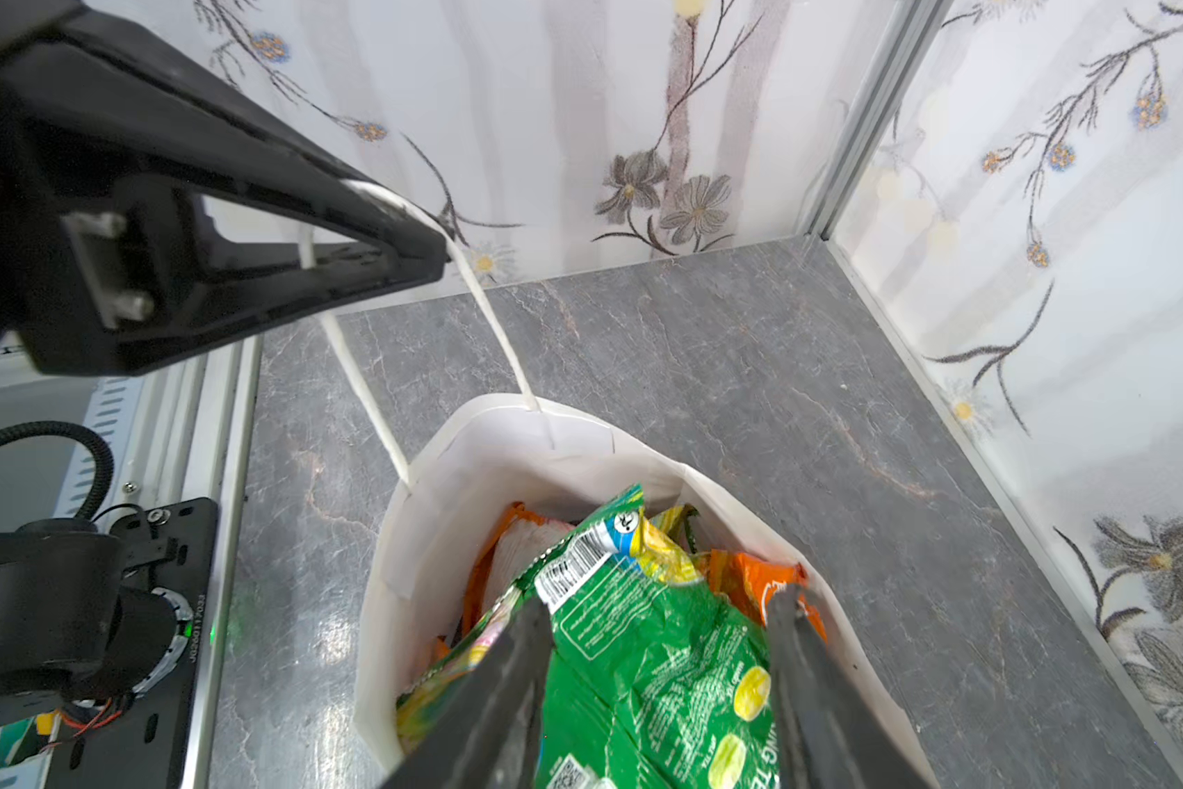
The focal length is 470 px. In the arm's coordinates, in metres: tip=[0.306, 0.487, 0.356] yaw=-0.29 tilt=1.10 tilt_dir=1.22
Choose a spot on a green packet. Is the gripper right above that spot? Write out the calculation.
Green packet: pixel (641, 648)
Where the gripper would land: (619, 671)
Gap right in the image ≈ 0.008 m
Gap up in the image ≈ 0.007 m
Image right, in the arm's axes = (cos(yaw), sin(yaw)) = (cos(-0.29), sin(-0.29)) = (0.958, -0.286)
Image up, in the arm's axes = (-sin(yaw), cos(yaw)) = (0.286, 0.958)
Move = gap right × image right + gap up × image up = 0.008 × (0.958, -0.286) + 0.007 × (0.286, 0.958) = (0.010, 0.004) m
Target = tip + move = (0.306, 0.487) + (0.010, 0.004) = (0.316, 0.491) m
Length of the move = √(0.010² + 0.004²) = 0.011 m
Lined up (within 0.02 m)? 0.011 < 0.02, so yes
